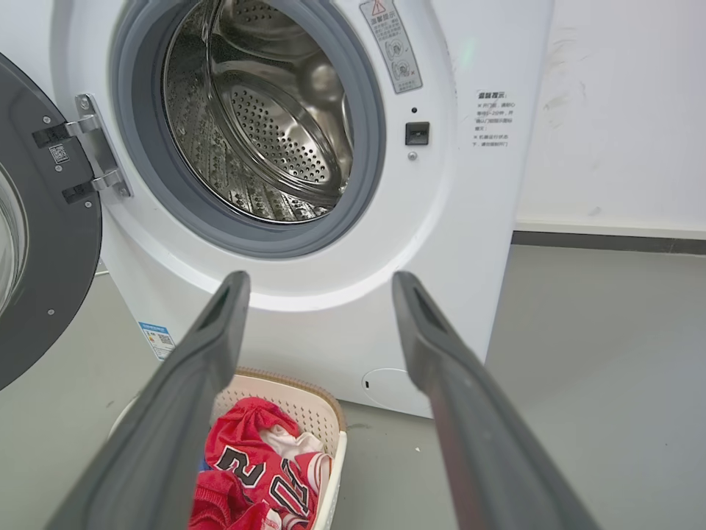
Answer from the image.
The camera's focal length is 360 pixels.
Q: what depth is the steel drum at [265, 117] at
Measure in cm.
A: 76.7 cm
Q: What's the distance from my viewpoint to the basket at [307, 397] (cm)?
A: 52.9 cm
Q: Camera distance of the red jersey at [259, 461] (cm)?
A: 49.3 cm
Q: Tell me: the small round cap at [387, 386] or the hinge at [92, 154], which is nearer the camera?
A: the hinge
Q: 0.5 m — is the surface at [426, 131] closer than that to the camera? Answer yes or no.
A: yes
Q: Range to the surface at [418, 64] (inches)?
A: 12.8 in
